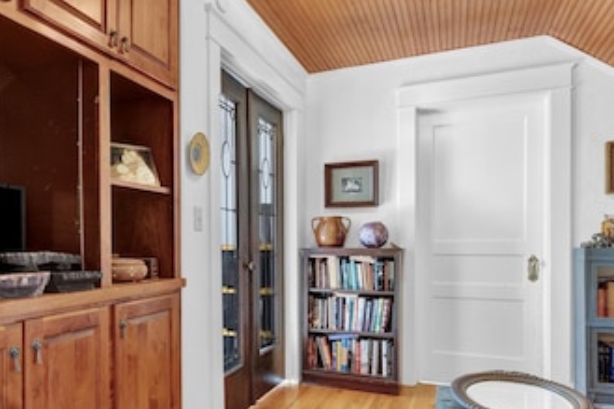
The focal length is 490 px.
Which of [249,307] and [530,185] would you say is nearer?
[249,307]

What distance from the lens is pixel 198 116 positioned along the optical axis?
2.41 meters

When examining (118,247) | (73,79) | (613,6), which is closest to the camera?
(73,79)

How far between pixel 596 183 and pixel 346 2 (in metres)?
2.13

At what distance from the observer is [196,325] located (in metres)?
2.30

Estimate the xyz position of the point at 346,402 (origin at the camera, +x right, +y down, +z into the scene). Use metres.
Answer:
(0.25, 1.40, 3.40)

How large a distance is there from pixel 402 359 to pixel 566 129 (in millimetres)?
1964

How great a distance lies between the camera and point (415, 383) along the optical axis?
3.87 meters

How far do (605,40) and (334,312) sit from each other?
8.14 ft

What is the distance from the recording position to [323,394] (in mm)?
3544

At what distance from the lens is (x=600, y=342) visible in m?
3.49

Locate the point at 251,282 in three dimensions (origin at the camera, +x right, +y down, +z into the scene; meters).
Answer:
(-0.41, 0.55, 3.29)

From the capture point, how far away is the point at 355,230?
13.3 feet

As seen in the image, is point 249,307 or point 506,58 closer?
point 249,307

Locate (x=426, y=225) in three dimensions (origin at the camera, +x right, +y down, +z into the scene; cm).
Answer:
(89, 18, 401)

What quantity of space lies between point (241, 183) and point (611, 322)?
2.51 meters

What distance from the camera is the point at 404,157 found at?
13.2 ft

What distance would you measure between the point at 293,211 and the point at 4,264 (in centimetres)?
271

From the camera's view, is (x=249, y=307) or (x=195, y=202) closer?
(x=195, y=202)

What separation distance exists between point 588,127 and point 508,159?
517 millimetres

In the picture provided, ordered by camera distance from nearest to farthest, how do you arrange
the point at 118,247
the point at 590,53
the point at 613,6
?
1. the point at 118,247
2. the point at 613,6
3. the point at 590,53

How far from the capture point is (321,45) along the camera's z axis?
3749 mm

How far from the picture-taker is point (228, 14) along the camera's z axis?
2.82 m
